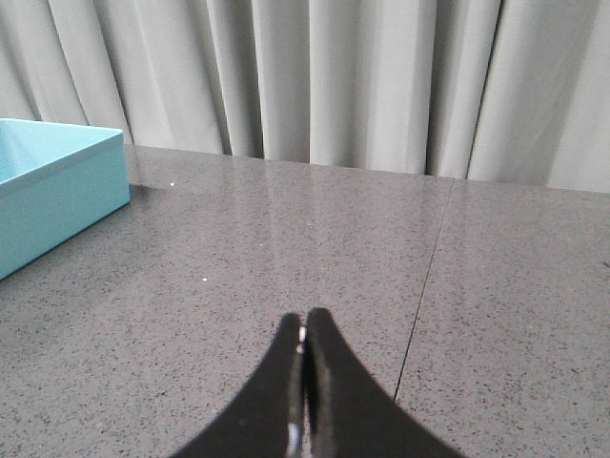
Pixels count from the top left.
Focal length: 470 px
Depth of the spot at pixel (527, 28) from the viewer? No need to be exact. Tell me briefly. 0.58 m or so.
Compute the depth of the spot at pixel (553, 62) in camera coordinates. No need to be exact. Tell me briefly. Depth: 0.61 m.
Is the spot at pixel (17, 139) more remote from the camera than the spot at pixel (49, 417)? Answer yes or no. yes
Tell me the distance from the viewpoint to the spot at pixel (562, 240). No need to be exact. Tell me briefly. That's 0.53 m.
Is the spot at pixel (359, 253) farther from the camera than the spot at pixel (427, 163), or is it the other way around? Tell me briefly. I'd go with the spot at pixel (427, 163).
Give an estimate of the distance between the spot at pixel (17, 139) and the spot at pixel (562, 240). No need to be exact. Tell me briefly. It's about 0.75 m.
